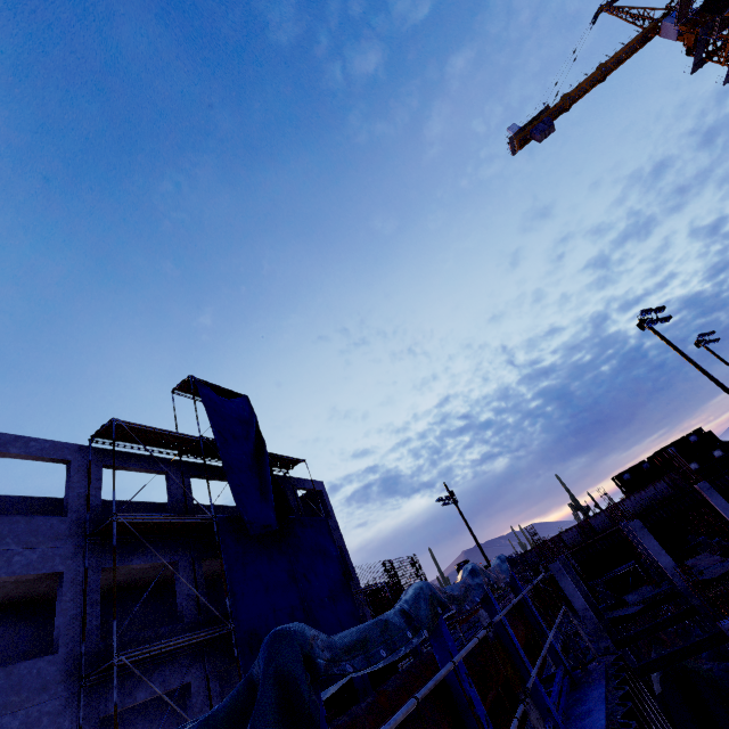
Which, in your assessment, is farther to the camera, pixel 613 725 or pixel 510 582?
pixel 510 582

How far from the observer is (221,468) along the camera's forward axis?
64.8 feet

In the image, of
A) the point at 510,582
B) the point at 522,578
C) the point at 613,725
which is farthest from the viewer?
the point at 522,578

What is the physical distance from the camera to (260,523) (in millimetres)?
16344

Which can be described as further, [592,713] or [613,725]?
[592,713]

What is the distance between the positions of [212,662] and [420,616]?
1503cm

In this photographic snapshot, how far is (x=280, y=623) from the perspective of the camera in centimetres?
1463

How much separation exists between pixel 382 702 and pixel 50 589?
1503 cm

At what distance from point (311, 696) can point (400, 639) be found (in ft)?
3.70

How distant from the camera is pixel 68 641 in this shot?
10.6 metres

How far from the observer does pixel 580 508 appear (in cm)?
5647

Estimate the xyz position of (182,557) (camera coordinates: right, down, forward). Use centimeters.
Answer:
(-745, 792, 1495)

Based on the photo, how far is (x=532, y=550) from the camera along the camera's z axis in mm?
48781

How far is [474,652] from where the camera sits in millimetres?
3883

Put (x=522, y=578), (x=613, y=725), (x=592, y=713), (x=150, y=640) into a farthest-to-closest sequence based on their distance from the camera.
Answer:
(x=522, y=578)
(x=150, y=640)
(x=592, y=713)
(x=613, y=725)

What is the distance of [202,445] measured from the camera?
56.6ft

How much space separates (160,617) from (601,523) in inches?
1965

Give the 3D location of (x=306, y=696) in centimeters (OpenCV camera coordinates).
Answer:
(-26, 153, 168)

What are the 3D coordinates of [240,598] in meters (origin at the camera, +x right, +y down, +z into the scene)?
(-4.71, 8.92, 13.88)

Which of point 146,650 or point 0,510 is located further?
point 0,510

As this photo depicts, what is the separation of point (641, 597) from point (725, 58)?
201 feet

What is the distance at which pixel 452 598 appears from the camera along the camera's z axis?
3.59 m

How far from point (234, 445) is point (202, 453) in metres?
1.77
